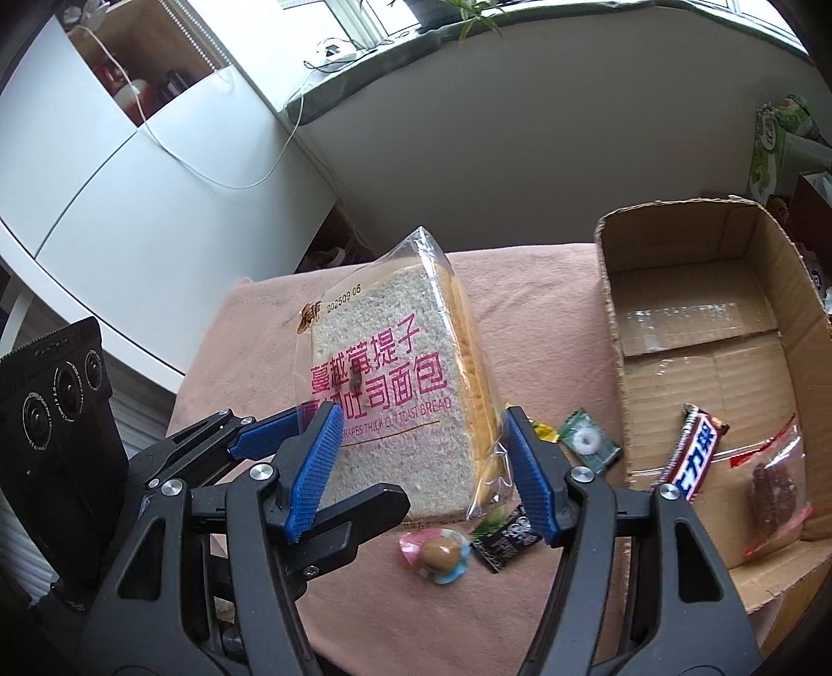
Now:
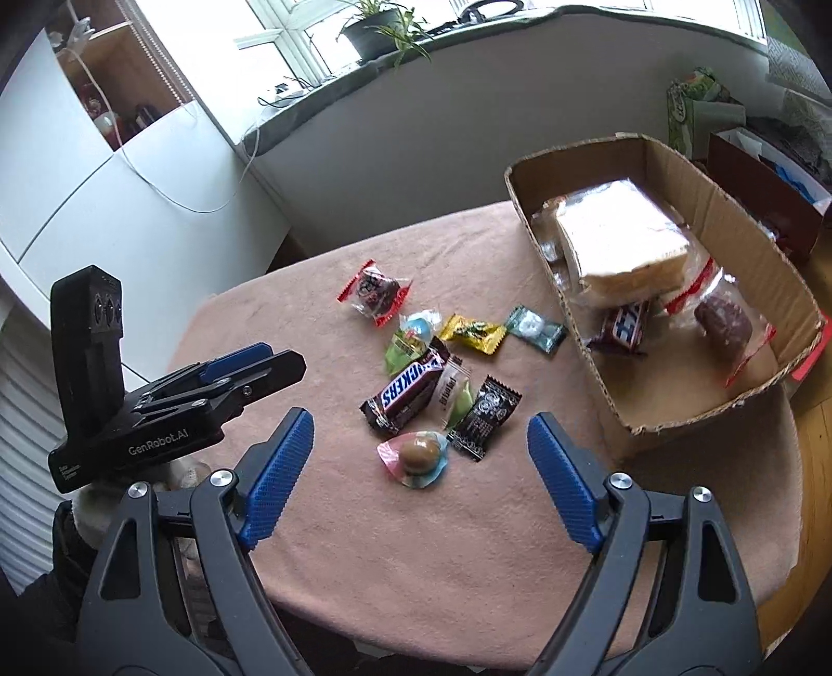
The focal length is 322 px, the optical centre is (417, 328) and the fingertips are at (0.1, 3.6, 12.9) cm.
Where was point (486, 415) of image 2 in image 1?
[514, 539]
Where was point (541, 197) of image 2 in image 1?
[629, 261]
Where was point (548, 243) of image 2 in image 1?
[627, 331]
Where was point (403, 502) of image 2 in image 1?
[416, 590]
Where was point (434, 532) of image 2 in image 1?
[440, 621]
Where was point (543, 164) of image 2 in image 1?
[641, 219]
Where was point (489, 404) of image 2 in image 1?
[519, 528]
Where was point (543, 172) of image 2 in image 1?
[638, 229]
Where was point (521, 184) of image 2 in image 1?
[611, 241]
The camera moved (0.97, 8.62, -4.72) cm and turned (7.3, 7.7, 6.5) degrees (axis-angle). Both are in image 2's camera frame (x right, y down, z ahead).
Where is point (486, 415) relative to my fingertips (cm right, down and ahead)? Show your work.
Match in image 1: (514, 539)
Lens distortion: too large to triangulate
Estimated depth ≈ 19.6 cm
Right of the camera ≈ 4.4 cm
Down from the camera ≈ 5.6 cm
From the fingertips = (right, down, depth) − fingertips = (4.4, 5.6, 19.6) − (0.1, 3.6, 12.9) = (4.3, 2.0, 6.7) cm
Is that point where the fingertips would close? no
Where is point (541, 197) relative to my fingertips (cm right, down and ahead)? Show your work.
Match in image 1: (629, 261)
Lens distortion: noticeable, but triangulation still works here
With the camera's turn undone = (629, 261) rotated by (-7.3, -7.7, -6.5) degrees = (562, 287)
Disparity in y = 287 − 197 = 90 px
Pixels from centre = 287 − 328 = -41 px
Depth = (focal length × move down − pixels from centre × move ahead) / disparity = (322 × 8.62 − (-41) × (-4.72)) / 90 = (2775.64 − 193.52) / 90 = 2582.12 / 90 = 28.7 cm
Right of the camera ≈ 12.5 cm
Down from the camera ≈ -13.2 cm
From the fingertips = (right, down, depth) − fingertips = (12.5, -13.2, 28.7) − (0.1, 3.6, 12.9) = (12.4, -16.8, 15.8) cm
Is that point where the fingertips would close? no
